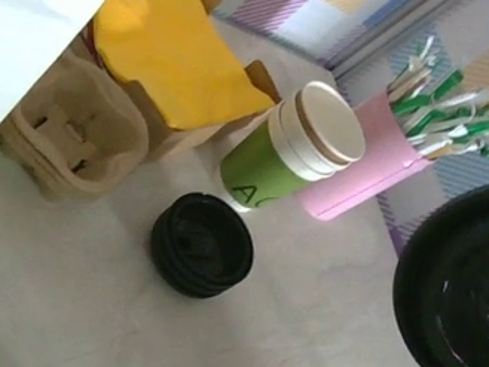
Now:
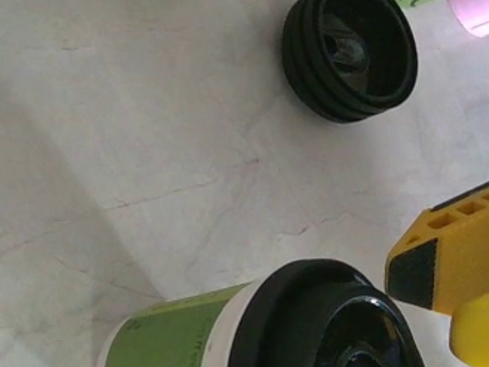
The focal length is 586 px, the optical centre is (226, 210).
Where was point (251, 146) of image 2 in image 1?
[130, 321]
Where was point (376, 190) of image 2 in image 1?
[240, 348]
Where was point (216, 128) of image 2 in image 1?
[101, 310]
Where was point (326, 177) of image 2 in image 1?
[194, 340]
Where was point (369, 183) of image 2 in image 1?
[232, 342]
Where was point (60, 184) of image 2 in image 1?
out of view
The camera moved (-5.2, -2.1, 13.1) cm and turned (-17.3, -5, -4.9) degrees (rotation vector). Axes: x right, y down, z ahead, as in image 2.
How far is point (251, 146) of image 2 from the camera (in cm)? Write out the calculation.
Same point in image 1: (130, 321)
Lens distortion: small
Without the rotation = (130, 321) rotated by (17.3, 5, 4.9) degrees = (181, 136)
Disparity in x = 181 - 251 = -70 px
Pixels from centre = 181 - 226 = -45 px
Depth = (focal length * move right - pixels from centre * move ahead) / disparity = (586 * (-5.2) - (-45) * 13.1) / (-70) = (-3047.2 - (-589.5)) / (-70) = -2457.7 / (-70) = 35.1 cm
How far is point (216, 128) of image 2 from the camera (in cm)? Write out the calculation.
Same point in image 1: (101, 310)
Lens distortion: small
Without the rotation = (101, 310) rotated by (17.3, 5, 4.9) degrees = (154, 123)
Disparity in x = 154 - 216 = -62 px
Pixels from centre = 154 - 226 = -72 px
Depth = (focal length * move right - pixels from centre * move ahead) / disparity = (586 * (-5.2) - (-72) * 13.1) / (-62) = (-3047.2 - (-943.2)) / (-62) = -2104 / (-62) = 33.9 cm
